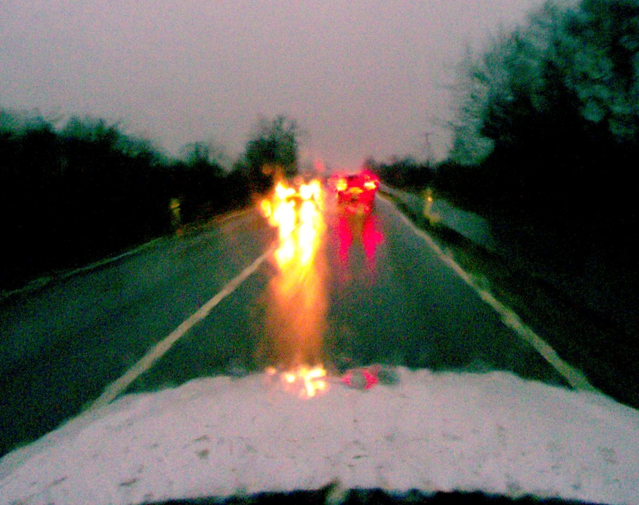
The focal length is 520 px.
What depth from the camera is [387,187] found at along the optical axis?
2061cm

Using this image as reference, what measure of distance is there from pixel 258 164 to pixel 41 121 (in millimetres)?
18513

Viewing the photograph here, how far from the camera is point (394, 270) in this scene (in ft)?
27.2

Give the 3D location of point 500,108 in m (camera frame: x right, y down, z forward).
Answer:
(11.85, -9.12, 32.27)

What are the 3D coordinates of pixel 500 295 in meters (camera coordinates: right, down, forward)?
(2.42, 0.55, 6.95)

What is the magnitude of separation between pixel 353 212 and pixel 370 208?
700mm

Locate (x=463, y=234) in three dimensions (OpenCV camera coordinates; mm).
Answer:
(3897, -479, 13922)

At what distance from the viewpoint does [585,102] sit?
20120mm

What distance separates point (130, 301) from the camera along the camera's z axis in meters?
7.10

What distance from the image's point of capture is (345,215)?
2097 cm

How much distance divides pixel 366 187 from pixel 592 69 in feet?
34.7

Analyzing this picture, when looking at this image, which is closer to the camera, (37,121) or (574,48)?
(574,48)

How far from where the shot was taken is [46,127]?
38.8m

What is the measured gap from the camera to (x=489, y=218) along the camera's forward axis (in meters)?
19.0

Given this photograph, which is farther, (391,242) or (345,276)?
(391,242)

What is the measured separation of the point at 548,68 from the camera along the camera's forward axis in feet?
70.9

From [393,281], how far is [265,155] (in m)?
43.9

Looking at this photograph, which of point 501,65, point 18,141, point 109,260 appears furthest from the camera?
point 18,141

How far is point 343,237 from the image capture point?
21.0 meters

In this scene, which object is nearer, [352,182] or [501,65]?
[352,182]

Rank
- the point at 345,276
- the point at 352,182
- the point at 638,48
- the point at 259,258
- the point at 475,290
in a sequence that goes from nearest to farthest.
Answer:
the point at 475,290 < the point at 345,276 < the point at 259,258 < the point at 638,48 < the point at 352,182

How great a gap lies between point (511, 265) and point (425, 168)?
41.4 meters

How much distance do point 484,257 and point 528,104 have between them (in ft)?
53.7
